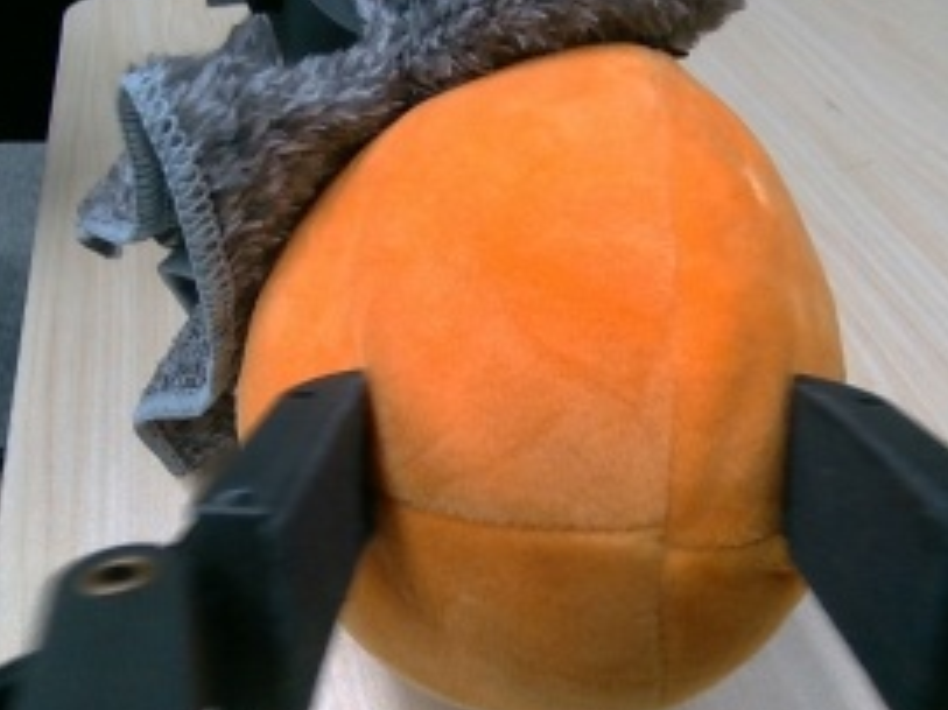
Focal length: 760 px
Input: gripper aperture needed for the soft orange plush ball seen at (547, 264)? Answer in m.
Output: 0.063 metres
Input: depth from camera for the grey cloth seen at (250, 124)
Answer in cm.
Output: 12.0 centimetres
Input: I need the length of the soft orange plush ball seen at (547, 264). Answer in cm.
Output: 9.1 centimetres
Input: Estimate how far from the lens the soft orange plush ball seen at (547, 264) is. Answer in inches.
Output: 3.4 inches
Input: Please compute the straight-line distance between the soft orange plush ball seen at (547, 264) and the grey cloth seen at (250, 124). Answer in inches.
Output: 2.5 inches
